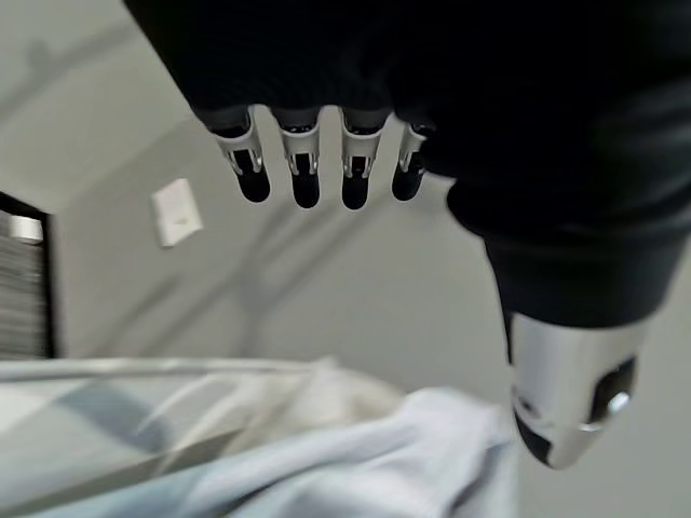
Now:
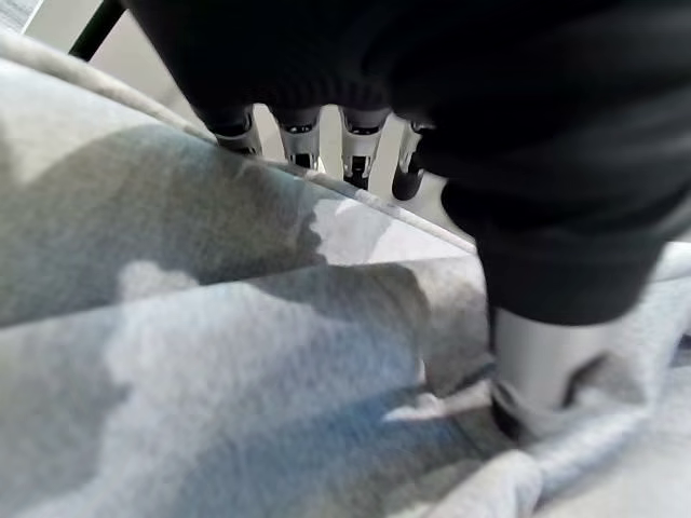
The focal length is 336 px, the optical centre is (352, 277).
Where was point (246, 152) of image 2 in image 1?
on the gripper
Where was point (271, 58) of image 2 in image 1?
on the gripper
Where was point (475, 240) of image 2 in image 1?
on the gripper
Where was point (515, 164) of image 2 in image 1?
on the gripper
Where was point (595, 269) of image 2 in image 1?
on the gripper
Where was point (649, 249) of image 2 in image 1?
on the gripper
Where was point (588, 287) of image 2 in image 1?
on the gripper
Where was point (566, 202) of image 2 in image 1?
on the gripper
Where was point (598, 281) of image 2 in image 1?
on the gripper
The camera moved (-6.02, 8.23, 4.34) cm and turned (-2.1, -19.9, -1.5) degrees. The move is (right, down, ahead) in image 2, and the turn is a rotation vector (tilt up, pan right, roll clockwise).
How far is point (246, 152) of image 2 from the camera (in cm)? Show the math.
In image 1: it moves with the camera, so can't triangulate
Depth by eye ≈ 13.0 cm
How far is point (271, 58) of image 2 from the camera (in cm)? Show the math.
In image 1: it moves with the camera, so can't triangulate
Depth by eye ≈ 6.7 cm
